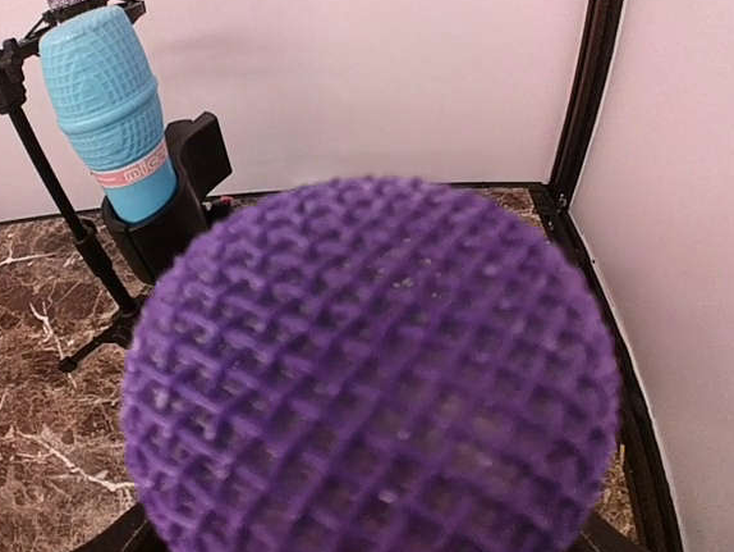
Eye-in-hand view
Distance of the purple microphone located at (x=283, y=441) from the gripper fingertips?
=> roughly 6.5 centimetres
